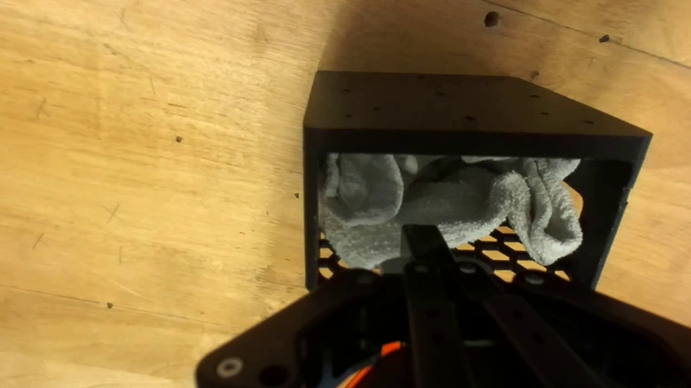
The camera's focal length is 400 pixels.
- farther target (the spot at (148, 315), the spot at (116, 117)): the spot at (148, 315)
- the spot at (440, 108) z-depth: 18.6 centimetres
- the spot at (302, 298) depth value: 11.1 centimetres
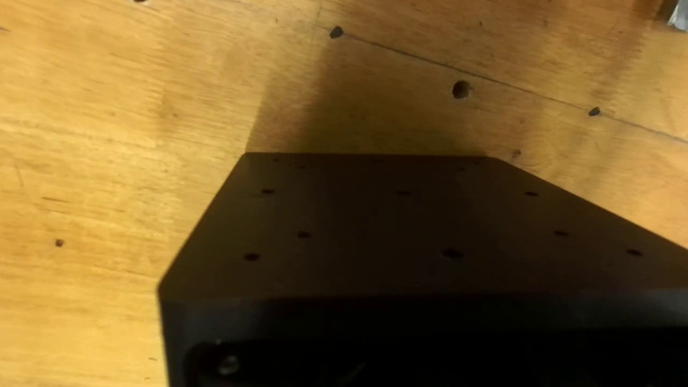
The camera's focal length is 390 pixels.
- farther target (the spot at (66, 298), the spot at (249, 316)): the spot at (66, 298)
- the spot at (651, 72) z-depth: 21.3 centimetres
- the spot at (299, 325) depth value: 7.7 centimetres
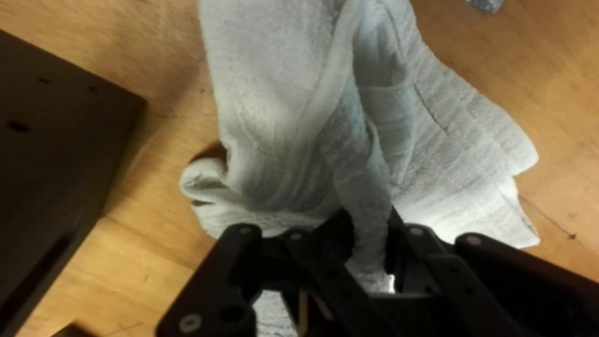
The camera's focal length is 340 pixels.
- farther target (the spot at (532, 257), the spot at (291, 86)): the spot at (291, 86)
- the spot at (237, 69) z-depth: 14.8 centimetres
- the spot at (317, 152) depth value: 15.2 centimetres
